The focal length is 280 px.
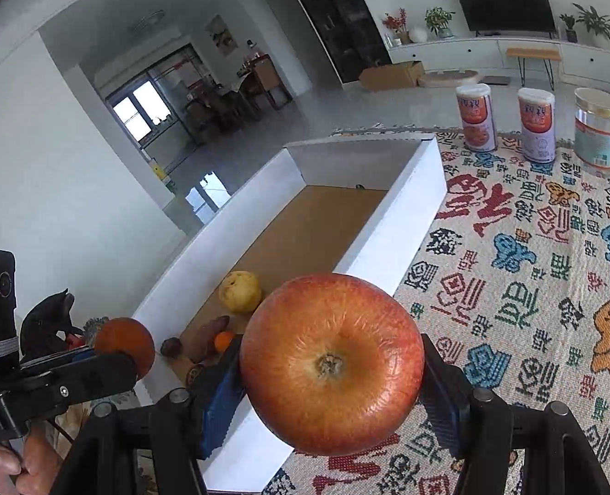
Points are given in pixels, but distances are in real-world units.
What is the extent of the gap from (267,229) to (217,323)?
0.719 ft

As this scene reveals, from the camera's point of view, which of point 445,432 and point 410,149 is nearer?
point 445,432

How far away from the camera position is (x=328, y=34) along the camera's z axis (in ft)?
8.72

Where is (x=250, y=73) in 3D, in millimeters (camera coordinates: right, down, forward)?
(-859, -2616, 3612)

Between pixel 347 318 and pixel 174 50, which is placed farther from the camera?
pixel 174 50

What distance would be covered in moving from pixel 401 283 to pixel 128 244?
2.17 metres

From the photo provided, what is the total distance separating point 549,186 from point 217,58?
5.57 meters

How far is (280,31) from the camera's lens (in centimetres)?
340.6

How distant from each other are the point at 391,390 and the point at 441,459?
189mm

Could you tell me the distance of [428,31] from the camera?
1.99 meters

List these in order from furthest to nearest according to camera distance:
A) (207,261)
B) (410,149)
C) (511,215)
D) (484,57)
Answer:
(484,57) > (207,261) > (410,149) > (511,215)

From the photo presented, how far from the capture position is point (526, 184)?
326 millimetres

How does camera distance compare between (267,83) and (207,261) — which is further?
(267,83)

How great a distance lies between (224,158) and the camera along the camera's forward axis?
3.34m

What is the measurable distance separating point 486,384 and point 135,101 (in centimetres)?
578.8

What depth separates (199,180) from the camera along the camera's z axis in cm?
323.9

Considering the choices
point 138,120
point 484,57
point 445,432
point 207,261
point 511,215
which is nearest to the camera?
point 445,432

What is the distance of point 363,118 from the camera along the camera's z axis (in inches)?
88.01

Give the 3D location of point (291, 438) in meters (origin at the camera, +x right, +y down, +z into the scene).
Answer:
(-0.006, 0.063, 0.079)

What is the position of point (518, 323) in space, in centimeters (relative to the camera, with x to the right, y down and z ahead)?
(21.5, 7.5, 21.8)

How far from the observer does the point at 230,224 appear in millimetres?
495

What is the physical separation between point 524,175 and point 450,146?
171 millimetres

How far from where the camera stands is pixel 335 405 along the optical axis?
7.7 cm
